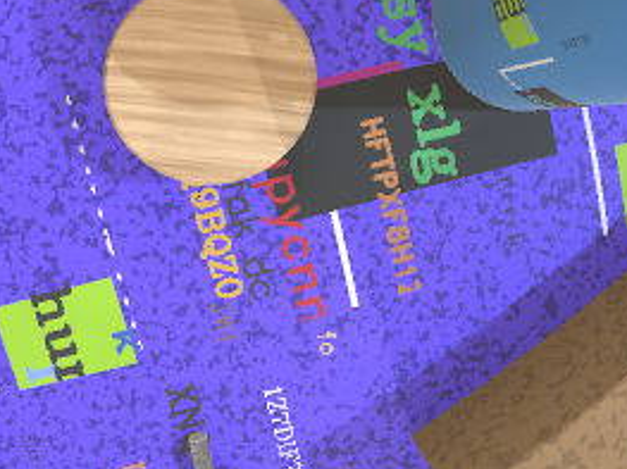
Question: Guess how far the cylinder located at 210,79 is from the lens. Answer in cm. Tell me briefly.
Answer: Close to 15.4 centimeters.

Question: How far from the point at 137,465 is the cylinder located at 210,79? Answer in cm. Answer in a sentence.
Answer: It comes to 12.2 centimeters.

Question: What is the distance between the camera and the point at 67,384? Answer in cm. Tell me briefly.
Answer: 18.5 centimeters from the camera.

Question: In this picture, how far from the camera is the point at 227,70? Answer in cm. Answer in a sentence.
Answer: The depth is 15.4 centimeters.

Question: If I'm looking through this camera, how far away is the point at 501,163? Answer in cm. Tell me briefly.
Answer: 19.4 centimeters, roughly.

